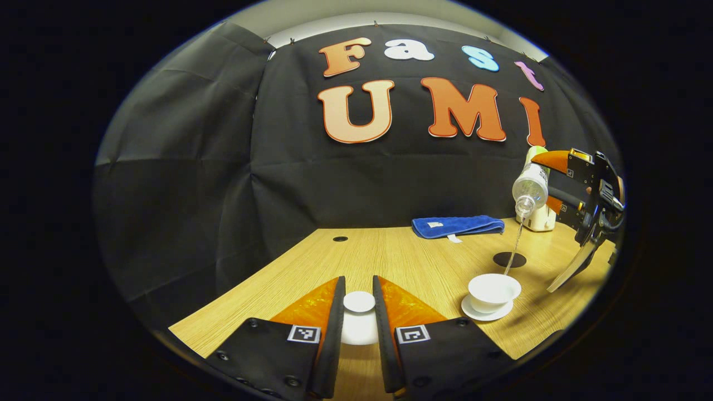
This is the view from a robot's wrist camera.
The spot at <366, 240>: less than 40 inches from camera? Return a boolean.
true

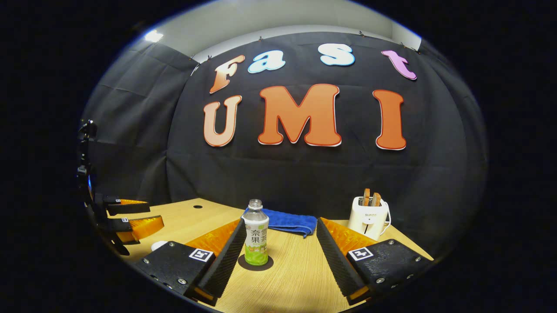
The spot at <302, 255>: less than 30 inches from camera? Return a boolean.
true

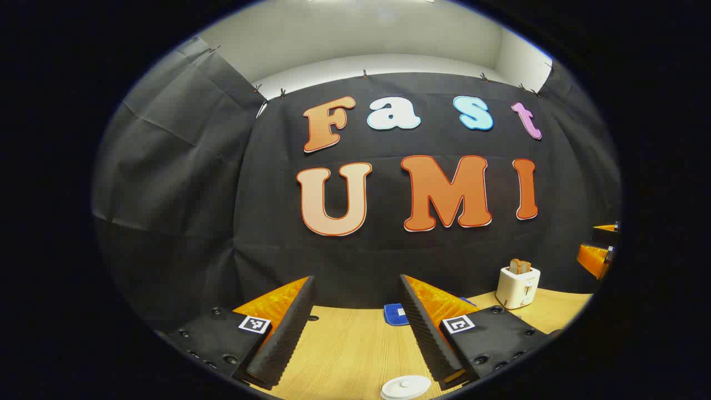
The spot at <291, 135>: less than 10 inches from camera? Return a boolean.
false

